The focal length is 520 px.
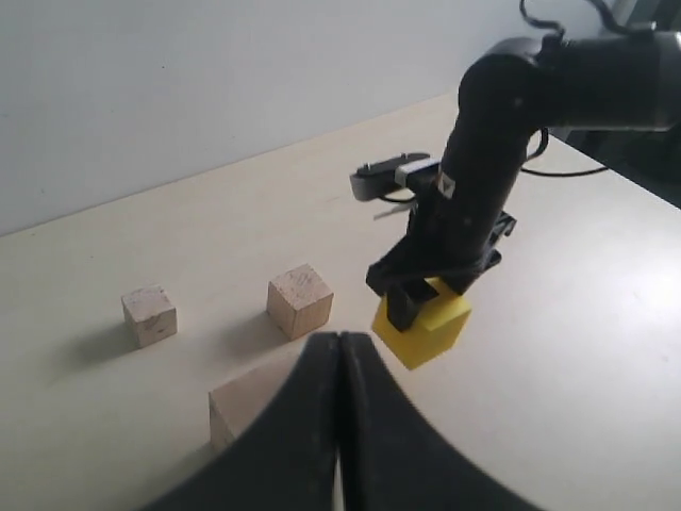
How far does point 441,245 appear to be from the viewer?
42.3 centimetres

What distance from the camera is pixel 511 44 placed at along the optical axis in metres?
0.35

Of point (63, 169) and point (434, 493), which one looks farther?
point (63, 169)

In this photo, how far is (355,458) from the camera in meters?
0.08

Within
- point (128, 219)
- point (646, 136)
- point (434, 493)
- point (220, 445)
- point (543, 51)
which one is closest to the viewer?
point (434, 493)

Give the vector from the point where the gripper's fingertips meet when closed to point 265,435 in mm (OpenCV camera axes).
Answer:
(-12, -3, -44)

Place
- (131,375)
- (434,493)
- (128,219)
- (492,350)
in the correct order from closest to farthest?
(434,493) < (131,375) < (492,350) < (128,219)

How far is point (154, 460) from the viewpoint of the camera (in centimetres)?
44.5

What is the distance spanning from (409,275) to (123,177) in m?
0.42

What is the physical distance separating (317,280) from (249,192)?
0.749 feet

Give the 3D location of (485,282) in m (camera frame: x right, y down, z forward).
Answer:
(0.185, 0.064, 0.660)

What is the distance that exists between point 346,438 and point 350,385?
1.1 centimetres

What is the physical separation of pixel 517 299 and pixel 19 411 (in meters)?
0.54

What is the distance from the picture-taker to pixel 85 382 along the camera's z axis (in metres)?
0.49

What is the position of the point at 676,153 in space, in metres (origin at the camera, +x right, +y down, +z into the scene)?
(1.487, -0.342, 2.329)

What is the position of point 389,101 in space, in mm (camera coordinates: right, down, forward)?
(92, -232, 938)

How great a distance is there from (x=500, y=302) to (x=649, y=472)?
22.0 centimetres

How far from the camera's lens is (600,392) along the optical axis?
561mm

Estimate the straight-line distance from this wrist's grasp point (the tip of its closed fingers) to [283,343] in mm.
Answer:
442

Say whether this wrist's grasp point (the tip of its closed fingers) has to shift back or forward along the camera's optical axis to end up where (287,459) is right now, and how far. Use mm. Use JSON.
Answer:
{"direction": "back", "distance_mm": 51}

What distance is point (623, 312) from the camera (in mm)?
655

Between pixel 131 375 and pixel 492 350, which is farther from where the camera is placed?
pixel 492 350

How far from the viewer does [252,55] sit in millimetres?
687

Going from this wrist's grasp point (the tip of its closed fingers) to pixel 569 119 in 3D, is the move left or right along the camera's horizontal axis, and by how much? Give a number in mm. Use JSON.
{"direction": "right", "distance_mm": 148}

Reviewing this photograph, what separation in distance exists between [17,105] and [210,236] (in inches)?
9.53

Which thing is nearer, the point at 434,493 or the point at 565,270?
the point at 434,493

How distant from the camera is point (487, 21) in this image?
99.4cm
